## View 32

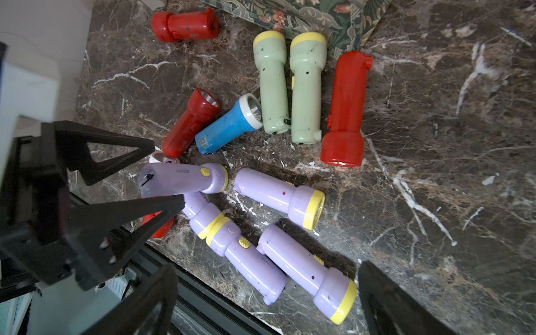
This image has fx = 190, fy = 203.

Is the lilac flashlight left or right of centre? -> left
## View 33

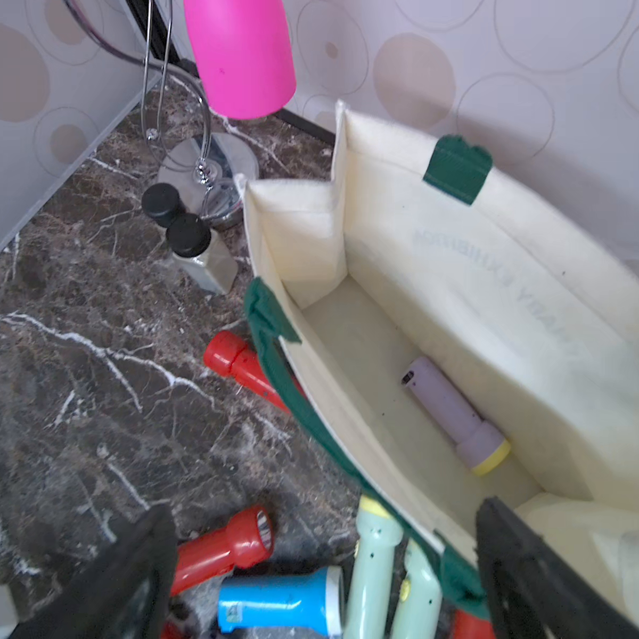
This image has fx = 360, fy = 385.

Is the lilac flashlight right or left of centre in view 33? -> right
